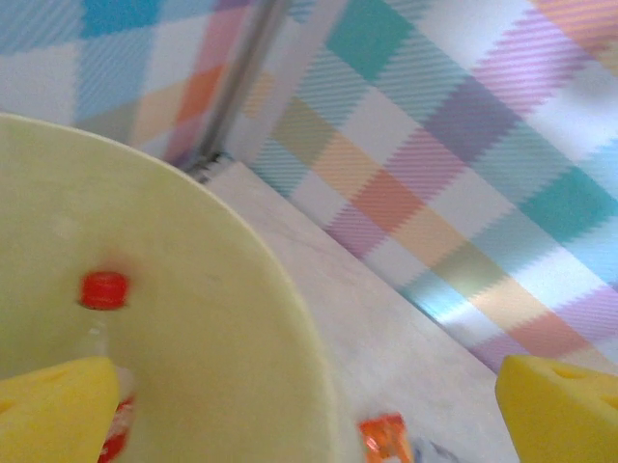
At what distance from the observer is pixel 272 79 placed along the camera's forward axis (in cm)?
57.6

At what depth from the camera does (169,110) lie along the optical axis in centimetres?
49.7

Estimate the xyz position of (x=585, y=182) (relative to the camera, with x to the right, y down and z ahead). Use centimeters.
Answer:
(35.6, -6.3, 47.4)

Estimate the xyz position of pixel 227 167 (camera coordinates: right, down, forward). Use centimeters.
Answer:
(-13.2, -11.4, 66.0)

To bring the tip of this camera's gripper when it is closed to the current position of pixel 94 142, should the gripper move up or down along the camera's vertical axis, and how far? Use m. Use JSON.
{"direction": "up", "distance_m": 0.081}

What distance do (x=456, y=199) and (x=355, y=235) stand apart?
0.602ft

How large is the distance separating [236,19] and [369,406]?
1.794ft

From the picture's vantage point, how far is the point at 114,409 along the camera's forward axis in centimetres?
9.3

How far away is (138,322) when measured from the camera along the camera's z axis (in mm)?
265

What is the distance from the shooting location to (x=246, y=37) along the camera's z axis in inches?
20.54

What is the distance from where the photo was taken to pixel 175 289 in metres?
0.249

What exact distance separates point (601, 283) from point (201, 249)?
0.577 m

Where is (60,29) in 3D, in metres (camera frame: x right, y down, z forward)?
(-0.177, -0.148, 0.273)

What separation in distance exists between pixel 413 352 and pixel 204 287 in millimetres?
488

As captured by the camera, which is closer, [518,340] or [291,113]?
[291,113]

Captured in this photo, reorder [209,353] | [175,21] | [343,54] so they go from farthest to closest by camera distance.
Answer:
[343,54] → [175,21] → [209,353]

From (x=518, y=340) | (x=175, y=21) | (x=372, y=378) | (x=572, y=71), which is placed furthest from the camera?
(x=518, y=340)

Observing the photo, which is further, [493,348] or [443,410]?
[493,348]

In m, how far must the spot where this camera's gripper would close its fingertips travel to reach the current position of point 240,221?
0.126

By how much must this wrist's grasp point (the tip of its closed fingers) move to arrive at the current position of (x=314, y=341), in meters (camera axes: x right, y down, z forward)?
(0.005, 0.019, 0.094)

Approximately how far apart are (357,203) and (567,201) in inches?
11.51

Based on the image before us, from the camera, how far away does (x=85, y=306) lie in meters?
0.254

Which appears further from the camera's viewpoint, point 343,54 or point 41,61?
point 343,54

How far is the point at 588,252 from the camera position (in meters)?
0.518

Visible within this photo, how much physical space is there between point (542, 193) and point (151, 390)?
1.687 feet

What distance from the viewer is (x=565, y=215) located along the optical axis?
50.5cm

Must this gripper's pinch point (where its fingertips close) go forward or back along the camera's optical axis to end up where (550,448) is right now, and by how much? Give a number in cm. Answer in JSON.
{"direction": "back", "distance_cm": 1.8}
